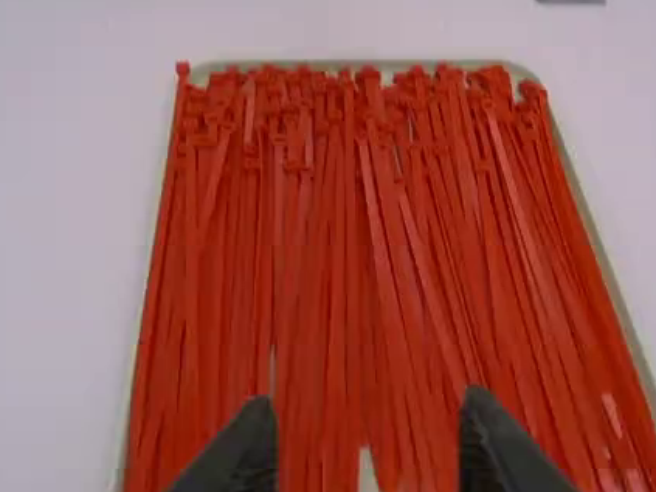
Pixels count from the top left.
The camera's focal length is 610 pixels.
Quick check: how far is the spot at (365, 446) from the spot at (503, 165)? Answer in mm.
195 mm
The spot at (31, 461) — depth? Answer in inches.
11.5 in
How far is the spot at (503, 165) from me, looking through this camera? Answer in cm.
38.1 cm
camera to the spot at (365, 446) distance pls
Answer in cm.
29.4 cm
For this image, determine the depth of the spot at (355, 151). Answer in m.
0.391 m
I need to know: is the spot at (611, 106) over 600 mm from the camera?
No
